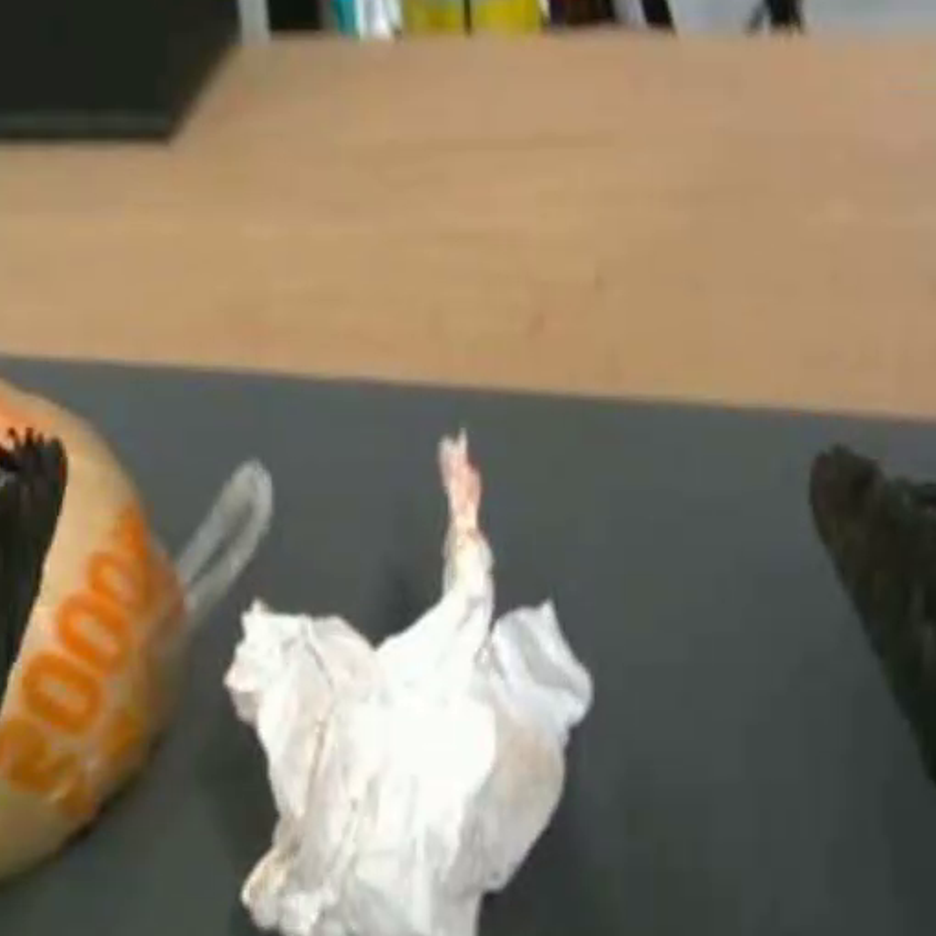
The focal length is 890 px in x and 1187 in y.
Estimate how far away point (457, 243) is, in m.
0.336
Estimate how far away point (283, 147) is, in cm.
39.8
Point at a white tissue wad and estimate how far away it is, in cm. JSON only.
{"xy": [412, 749], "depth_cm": 15.5}
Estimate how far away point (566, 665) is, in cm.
18.7
